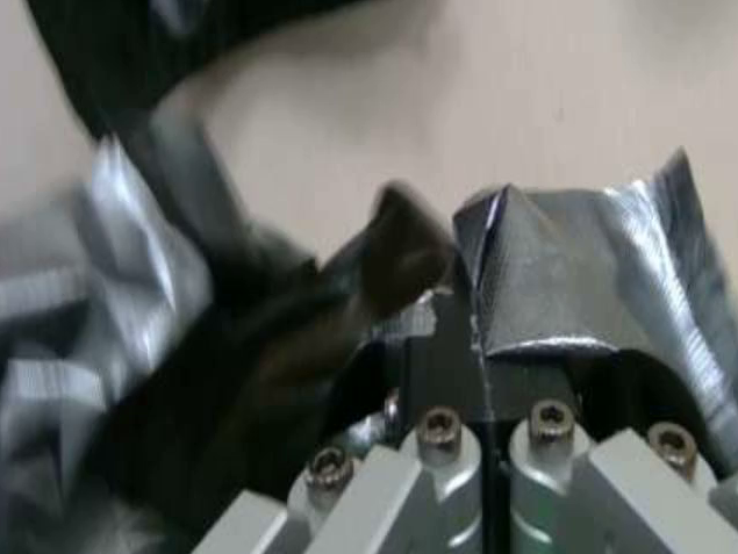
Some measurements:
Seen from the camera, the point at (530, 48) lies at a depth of 455 millimetres.
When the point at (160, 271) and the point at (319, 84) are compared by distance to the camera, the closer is the point at (160, 271).
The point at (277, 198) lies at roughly 545 millimetres from the camera.
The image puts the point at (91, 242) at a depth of 218 millimetres.
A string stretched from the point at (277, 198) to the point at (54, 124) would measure 205 millimetres.
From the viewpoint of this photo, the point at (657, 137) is 471 millimetres away.
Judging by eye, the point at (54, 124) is 540 millimetres from the camera.
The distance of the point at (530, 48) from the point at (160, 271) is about 346 millimetres.
